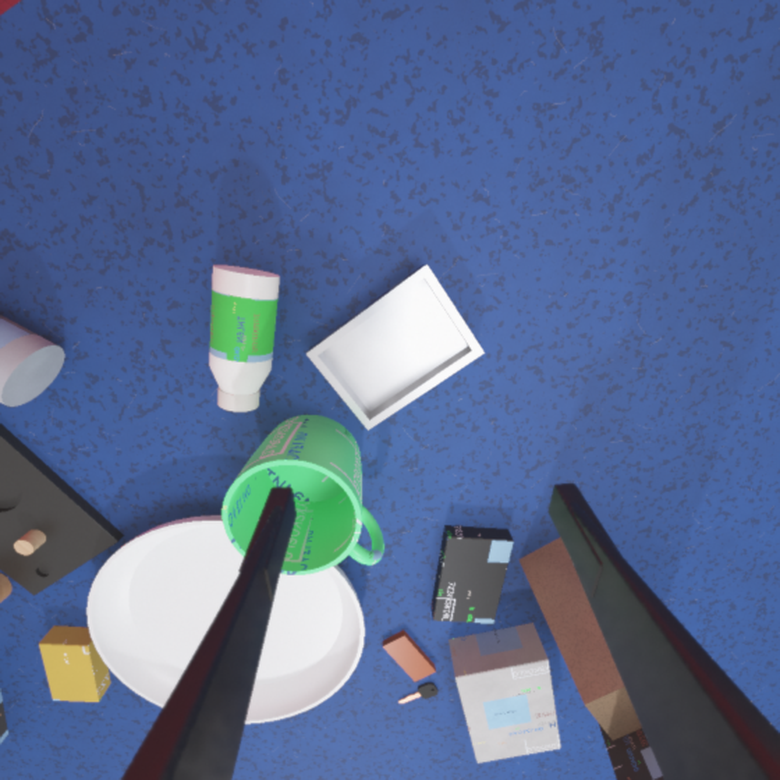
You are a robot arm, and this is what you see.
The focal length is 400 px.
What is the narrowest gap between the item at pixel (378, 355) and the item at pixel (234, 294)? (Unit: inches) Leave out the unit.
1.0

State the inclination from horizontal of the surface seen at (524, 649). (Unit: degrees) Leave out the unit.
90

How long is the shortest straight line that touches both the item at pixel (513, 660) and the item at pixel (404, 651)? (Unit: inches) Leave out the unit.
0.8

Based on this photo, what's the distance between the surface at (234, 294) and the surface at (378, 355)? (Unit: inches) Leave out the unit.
4.5

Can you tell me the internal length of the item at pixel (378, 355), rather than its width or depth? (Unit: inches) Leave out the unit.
3.8

